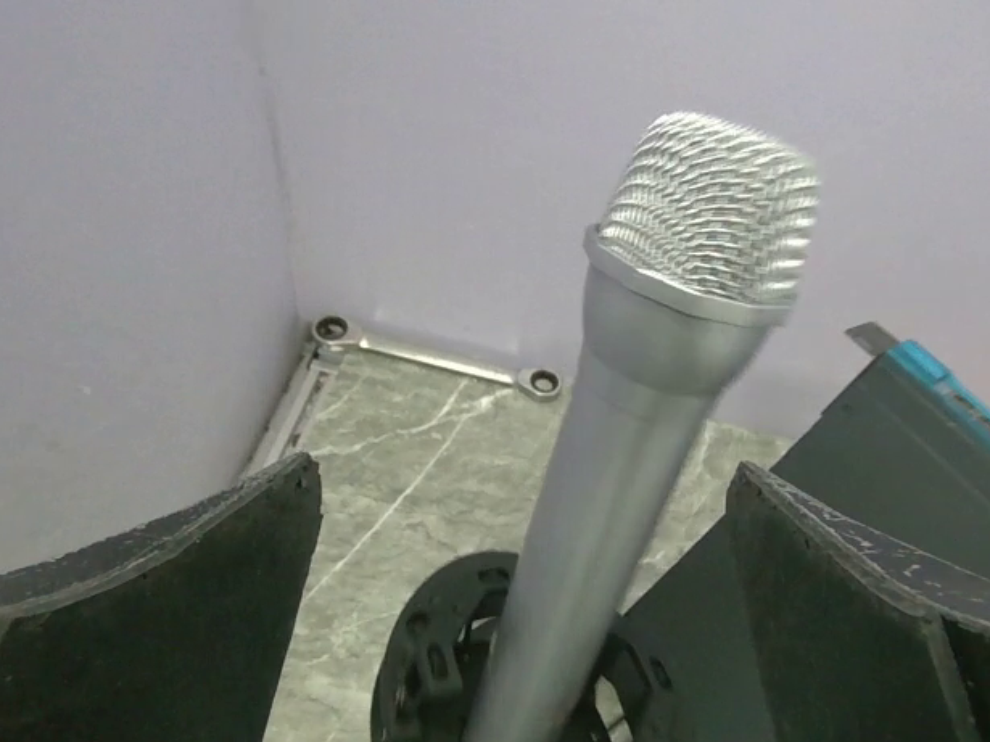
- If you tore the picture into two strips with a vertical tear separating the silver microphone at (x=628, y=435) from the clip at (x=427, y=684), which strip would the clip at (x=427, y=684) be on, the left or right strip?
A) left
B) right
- A) left
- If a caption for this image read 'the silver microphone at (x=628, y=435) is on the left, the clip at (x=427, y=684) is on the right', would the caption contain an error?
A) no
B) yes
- B) yes
